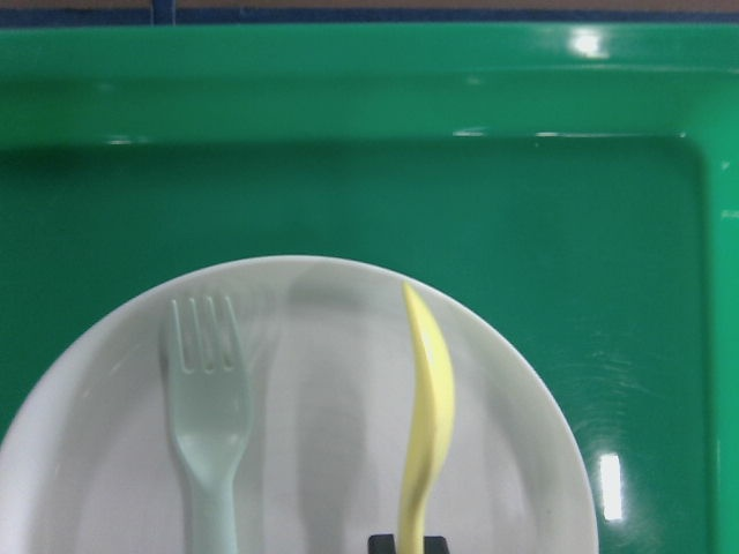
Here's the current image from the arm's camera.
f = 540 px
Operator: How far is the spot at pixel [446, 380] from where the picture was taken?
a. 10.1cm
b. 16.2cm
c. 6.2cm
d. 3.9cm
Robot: b. 16.2cm
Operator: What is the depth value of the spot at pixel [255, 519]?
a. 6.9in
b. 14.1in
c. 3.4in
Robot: a. 6.9in
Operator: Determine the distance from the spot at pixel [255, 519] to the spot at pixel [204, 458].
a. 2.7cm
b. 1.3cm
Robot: a. 2.7cm
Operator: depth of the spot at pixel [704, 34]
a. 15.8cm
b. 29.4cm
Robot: a. 15.8cm
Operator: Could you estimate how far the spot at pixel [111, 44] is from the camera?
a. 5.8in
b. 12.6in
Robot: a. 5.8in
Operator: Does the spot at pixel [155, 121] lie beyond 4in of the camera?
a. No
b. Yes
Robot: b. Yes
